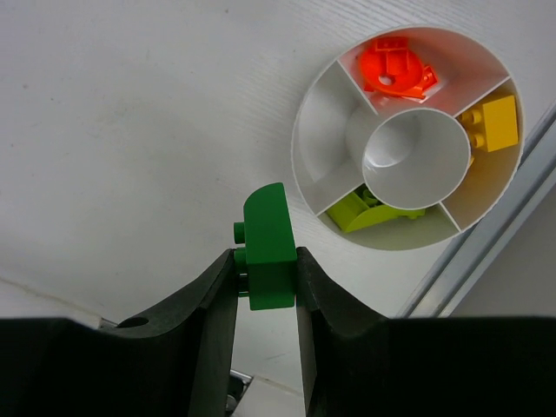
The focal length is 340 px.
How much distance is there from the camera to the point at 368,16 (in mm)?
276

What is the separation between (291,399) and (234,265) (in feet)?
1.281

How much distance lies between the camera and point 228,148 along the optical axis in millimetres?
327

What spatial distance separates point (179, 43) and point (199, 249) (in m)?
0.203

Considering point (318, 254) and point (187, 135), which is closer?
point (187, 135)

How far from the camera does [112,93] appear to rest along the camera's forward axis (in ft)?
1.033

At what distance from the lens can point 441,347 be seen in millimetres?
32

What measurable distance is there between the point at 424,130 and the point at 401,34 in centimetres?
6.9

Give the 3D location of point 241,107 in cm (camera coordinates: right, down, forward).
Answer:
(-3.4, -9.4, 31.1)

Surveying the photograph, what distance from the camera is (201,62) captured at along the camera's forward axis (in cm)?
29.9

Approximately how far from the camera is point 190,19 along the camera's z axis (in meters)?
0.286

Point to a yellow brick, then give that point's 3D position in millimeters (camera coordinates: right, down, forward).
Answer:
(491,124), at (133, -54, 214)

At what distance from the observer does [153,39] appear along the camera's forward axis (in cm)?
29.4

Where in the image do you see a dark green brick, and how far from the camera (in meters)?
(265, 226), 0.140 meters

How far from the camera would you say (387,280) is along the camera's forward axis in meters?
0.371

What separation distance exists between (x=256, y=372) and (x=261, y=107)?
32.8cm

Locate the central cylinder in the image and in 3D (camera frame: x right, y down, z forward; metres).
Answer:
(416, 148), at (0.110, -0.051, 0.276)

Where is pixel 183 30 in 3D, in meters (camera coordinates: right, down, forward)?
(-0.082, -0.153, 0.290)

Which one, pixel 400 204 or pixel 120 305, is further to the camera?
pixel 120 305

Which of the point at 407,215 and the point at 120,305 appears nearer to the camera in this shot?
the point at 407,215
